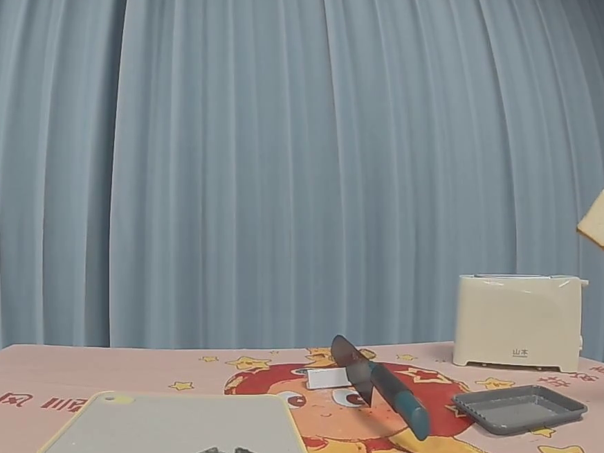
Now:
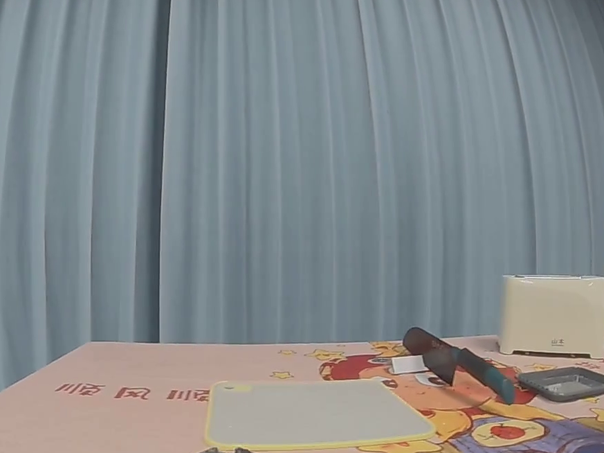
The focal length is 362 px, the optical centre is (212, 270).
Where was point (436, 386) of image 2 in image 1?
[351, 406]
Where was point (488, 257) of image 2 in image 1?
[464, 256]
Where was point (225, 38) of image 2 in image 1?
[181, 31]
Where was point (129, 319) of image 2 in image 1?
[80, 321]
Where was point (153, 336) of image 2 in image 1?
[104, 339]
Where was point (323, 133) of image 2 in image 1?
[282, 126]
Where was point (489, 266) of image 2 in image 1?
[465, 265]
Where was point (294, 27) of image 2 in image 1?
[254, 18]
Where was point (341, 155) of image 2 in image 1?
[301, 149]
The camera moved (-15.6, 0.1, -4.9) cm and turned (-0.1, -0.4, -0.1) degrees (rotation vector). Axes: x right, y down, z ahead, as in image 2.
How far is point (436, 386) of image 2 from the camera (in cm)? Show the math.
Match in image 1: (351, 406)
Lens distortion: too large to triangulate
Depth by eye ≈ 47.7 cm
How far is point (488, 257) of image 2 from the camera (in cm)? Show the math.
Match in image 1: (464, 256)
Lens distortion: too large to triangulate
Depth by eye ≈ 126.1 cm
